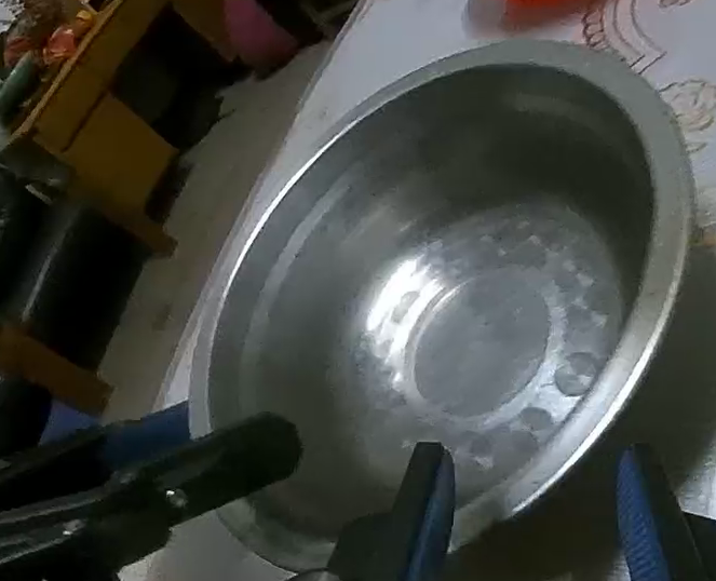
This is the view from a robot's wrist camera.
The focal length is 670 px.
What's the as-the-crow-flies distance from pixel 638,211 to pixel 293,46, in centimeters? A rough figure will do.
275 cm

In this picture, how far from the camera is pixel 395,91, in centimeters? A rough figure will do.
25 cm

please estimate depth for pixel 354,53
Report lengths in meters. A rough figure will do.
0.41 m

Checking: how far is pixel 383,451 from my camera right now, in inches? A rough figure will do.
9 in

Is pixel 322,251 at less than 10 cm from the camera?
Nope

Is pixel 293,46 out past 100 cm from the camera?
Yep

